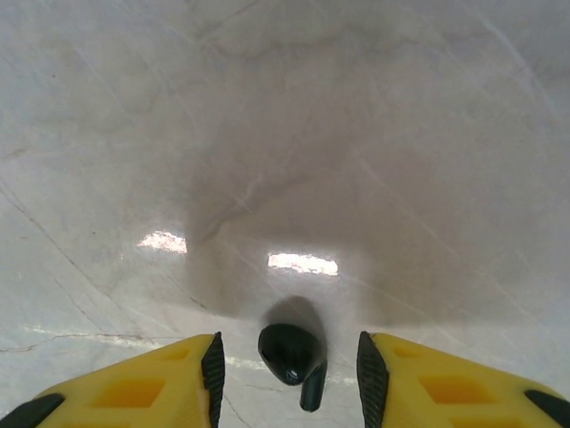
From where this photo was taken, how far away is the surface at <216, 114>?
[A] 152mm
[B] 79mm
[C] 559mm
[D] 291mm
B

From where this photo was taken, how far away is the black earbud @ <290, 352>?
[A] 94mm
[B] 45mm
A

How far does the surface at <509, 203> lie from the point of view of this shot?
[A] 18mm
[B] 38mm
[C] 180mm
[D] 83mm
D

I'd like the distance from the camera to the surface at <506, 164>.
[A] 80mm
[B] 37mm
A

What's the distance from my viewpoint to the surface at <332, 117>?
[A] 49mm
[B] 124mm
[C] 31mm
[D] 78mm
D

